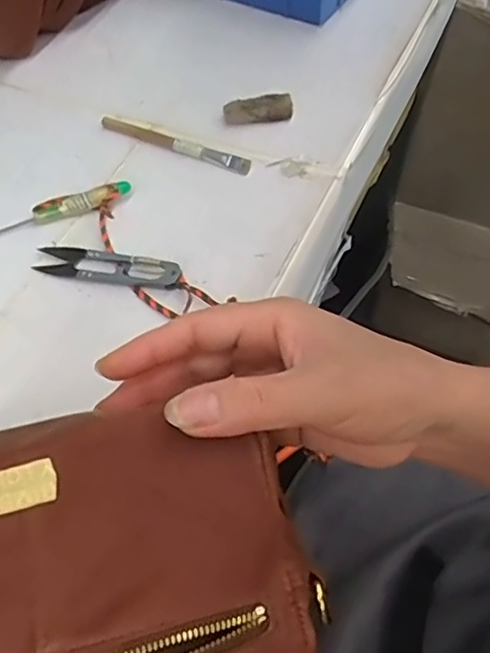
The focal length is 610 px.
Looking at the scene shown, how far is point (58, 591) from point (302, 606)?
0.088 m

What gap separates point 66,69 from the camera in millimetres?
542

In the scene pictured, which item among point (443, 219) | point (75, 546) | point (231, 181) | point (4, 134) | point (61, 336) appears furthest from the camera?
point (443, 219)

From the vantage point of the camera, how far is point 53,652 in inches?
8.17

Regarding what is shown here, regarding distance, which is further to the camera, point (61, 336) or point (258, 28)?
point (258, 28)

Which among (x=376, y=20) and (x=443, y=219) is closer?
(x=376, y=20)

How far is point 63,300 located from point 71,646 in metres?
0.236

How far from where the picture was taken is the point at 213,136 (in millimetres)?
465

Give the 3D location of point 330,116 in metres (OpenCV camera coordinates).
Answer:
(0.065, -0.161, 0.462)

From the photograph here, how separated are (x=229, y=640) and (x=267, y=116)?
368mm

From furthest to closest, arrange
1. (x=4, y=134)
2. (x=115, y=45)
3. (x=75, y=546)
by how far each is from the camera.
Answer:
(x=115, y=45) > (x=4, y=134) > (x=75, y=546)

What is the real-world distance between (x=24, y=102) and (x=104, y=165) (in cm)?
11.8

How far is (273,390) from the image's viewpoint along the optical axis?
232 millimetres

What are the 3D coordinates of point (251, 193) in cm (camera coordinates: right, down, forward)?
(0.4, -9.4, 42.7)

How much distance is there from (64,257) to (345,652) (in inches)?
12.69

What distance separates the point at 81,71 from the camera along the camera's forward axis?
53.9cm

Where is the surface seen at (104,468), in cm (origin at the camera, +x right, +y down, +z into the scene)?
(-5.3, 5.3, 23.1)

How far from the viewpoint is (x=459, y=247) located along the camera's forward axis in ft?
2.974

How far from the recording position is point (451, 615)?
1.383ft

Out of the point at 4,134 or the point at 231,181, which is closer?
the point at 231,181

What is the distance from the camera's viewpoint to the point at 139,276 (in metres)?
0.395

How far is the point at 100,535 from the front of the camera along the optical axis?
0.225 metres

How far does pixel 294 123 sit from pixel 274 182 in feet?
0.229
